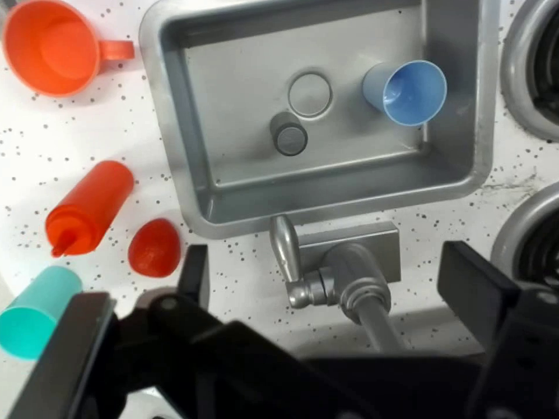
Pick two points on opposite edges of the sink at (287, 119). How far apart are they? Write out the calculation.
Real size ≈ 24.9 cm
Edges: (158, 119), (493, 119)
Apparent size = 493 − 158 = 335 px
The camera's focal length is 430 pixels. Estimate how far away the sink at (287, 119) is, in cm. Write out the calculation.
Depth = focal length × real size ÷ apparent size = 430 × 24.9 ÷ 335 = 32.0 cm
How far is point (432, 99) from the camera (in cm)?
29.8
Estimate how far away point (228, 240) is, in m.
0.344
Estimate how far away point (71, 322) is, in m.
0.102
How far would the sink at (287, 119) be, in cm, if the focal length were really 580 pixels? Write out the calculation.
Depth = focal length × real size ÷ apparent size = 580 × 24.9 ÷ 335 = 43.1 cm
